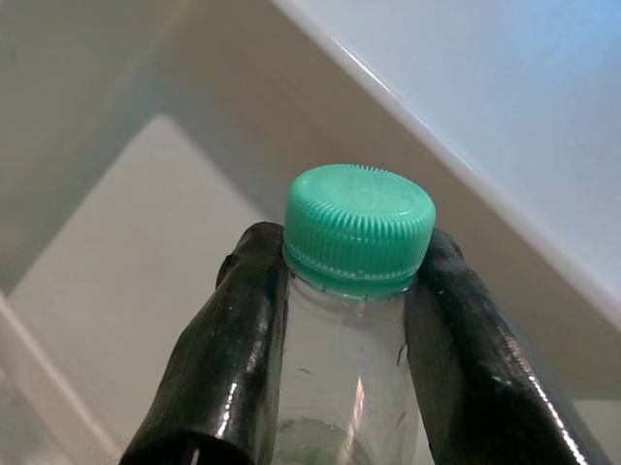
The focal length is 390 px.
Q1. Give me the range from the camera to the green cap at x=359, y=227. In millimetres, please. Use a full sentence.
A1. The estimated depth of the green cap at x=359, y=227 from the camera is 70 mm.

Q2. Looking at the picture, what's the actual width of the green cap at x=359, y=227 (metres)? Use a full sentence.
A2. The estimated width of the green cap at x=359, y=227 is 0.029 m.

